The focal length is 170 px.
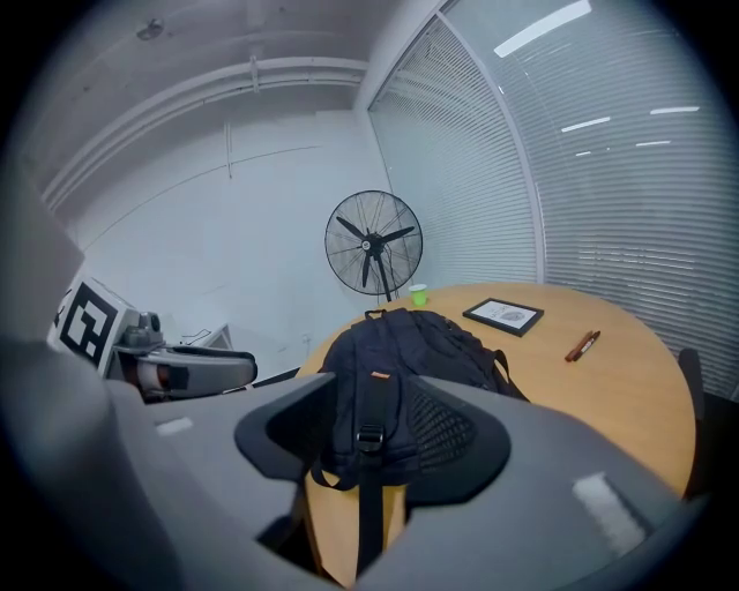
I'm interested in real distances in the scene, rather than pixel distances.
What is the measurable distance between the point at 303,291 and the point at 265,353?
0.719 meters

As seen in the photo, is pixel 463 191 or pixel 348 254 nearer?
pixel 463 191

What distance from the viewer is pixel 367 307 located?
1759mm

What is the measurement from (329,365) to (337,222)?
1.154 m

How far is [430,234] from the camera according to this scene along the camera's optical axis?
3.982 ft

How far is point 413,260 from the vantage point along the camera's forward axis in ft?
3.848

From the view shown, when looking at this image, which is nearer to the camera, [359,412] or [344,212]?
[359,412]

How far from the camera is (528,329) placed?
352mm

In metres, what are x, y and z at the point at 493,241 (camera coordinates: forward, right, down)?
(0.789, 0.629, -0.261)

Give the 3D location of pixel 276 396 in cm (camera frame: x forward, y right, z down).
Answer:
(6.2, -4.0, 4.4)

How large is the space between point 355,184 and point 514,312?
1621 millimetres

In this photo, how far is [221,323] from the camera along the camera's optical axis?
1.279 m

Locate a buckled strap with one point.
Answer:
(371, 523)

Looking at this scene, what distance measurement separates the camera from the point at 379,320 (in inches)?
21.54

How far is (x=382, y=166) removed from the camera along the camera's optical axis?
55.16 inches

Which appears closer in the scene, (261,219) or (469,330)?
(469,330)

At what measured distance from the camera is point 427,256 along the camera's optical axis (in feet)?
4.325

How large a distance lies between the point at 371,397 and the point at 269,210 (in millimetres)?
1634
